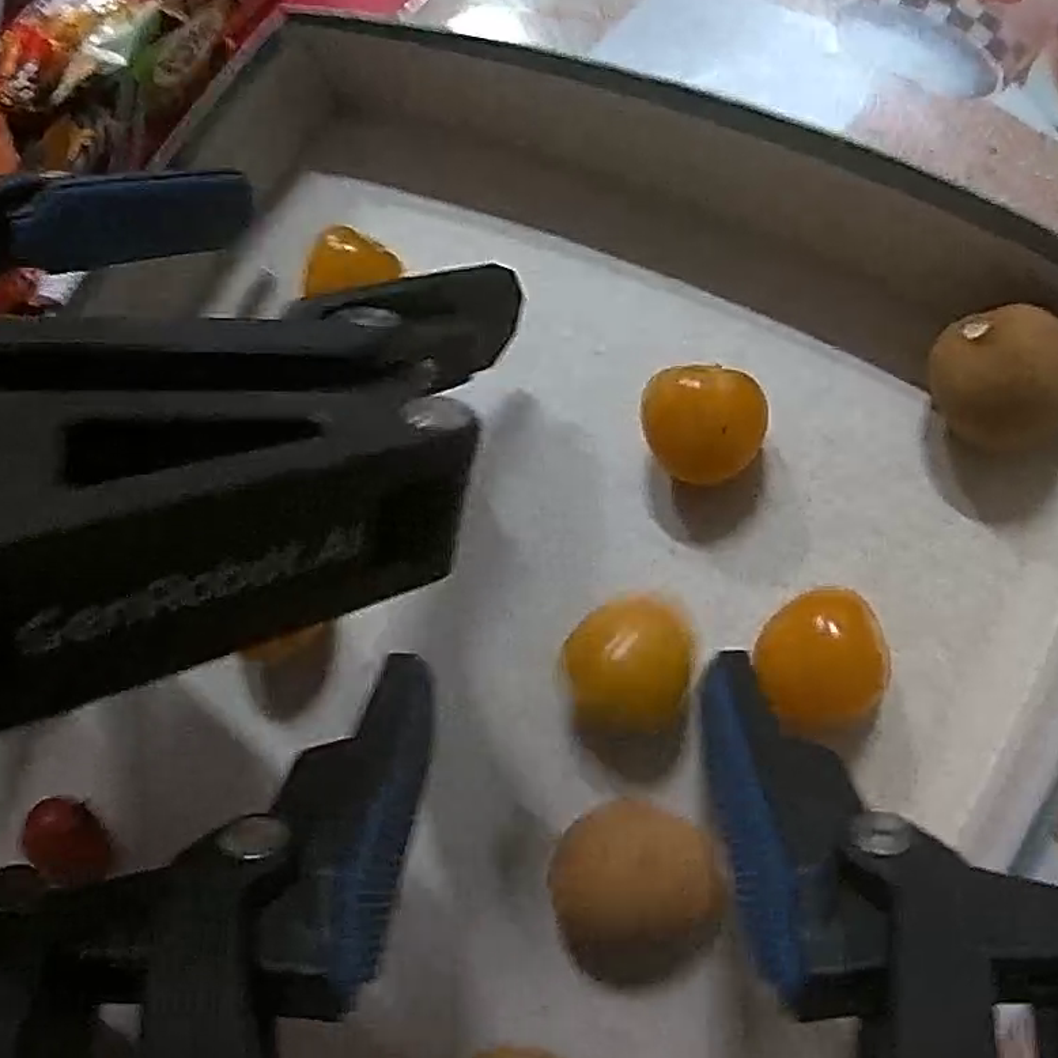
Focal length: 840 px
[request] If the brown fruit near column 1009, row 365 is going to bump into the orange near column 707, row 419 by moving sideways, it has to move which way in the picture, right or left?
[reply] Left
[request] After a horizontal flip of the picture, would the brown fruit near column 1009, row 365 sit further to the left or right than the small yellow tomato near column 822, row 658?
[reply] Left
[request] The small yellow tomato near column 822, row 658 would fall on which page of a book spread, right or left, if the image is printed as-is?
[reply] Right
[request] Which has less clearance from the photo's top edge, the small yellow tomato near column 822, row 658 or the brown fruit near column 1009, row 365?
[reply] The brown fruit
